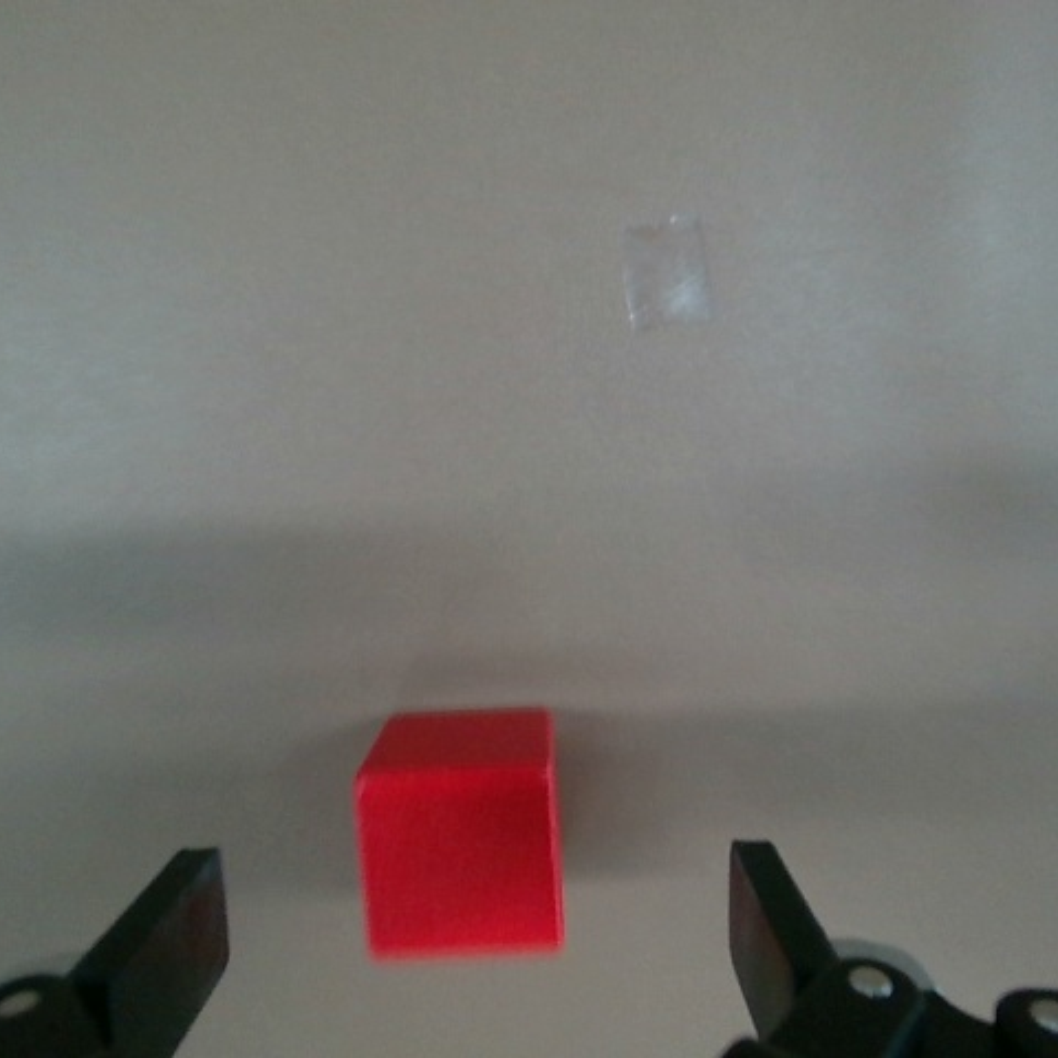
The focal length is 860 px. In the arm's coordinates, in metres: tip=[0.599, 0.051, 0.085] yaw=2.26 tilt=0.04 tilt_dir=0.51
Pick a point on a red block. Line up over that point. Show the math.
Red block: at (457, 792)
Where the gripper would land: (495, 768)
Gap right in the image ~ -0.010 m
Gap up in the image ~ -0.005 m
Image right, in the arm's axes = (cos(yaw), sin(yaw)) = (cos(2.26), sin(2.26)) = (-0.636, 0.772)
Image up, in the arm's axes = (-sin(yaw), cos(yaw)) = (-0.772, -0.636)
Move = gap right * image right + gap up * image up = -0.010 * (-0.636, 0.772) + (-0.005) * (-0.772, -0.636) = (0.010, -0.005) m
Target = tip + move = (0.599, 0.051) + (0.010, -0.005) = (0.609, 0.046) m
Length of the move = sqrt(0.010**2 + (-0.005)**2) = 0.011 m
Lined up before moving (within 0.02 m)? 0.011 < 0.02, so yes
